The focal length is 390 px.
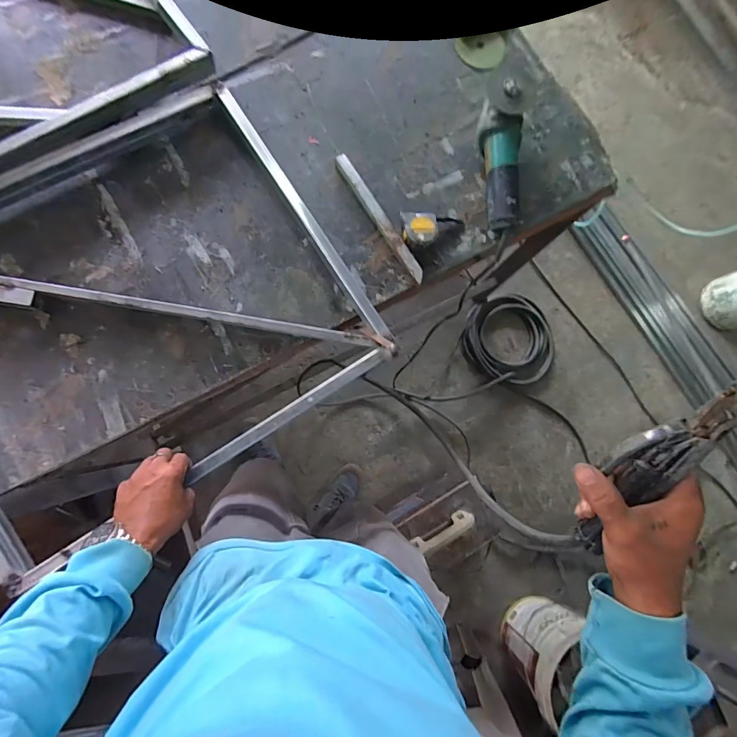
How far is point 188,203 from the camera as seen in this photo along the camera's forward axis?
684mm

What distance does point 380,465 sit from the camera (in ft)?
4.428

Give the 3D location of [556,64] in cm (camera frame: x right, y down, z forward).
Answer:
(81.6, -132.1, 170.8)

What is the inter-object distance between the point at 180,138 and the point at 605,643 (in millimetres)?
903

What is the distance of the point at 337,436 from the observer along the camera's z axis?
1352mm

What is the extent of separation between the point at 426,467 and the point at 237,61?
47.32 inches

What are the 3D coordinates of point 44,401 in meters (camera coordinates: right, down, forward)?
(-0.500, 0.051, 0.608)

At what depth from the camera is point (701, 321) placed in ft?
5.171

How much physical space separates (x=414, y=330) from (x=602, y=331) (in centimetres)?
77.3

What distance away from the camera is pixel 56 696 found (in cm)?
32.9

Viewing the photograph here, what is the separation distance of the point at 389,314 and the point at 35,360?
3.258ft

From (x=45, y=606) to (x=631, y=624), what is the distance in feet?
1.707

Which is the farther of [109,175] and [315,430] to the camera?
[315,430]

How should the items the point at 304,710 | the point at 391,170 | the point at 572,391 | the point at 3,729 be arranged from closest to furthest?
1. the point at 304,710
2. the point at 3,729
3. the point at 391,170
4. the point at 572,391

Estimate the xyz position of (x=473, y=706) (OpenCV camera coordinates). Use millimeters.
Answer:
(252, 812, 945)

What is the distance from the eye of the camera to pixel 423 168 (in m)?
0.747

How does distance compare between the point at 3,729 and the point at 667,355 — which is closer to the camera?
the point at 3,729

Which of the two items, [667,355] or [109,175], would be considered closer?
[109,175]

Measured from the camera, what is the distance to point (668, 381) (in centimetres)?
152.0

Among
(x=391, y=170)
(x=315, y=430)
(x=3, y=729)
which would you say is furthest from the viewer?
(x=315, y=430)

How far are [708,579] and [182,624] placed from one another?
1780 mm

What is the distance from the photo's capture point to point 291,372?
4.453 feet

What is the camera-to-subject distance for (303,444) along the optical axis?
1.339 meters
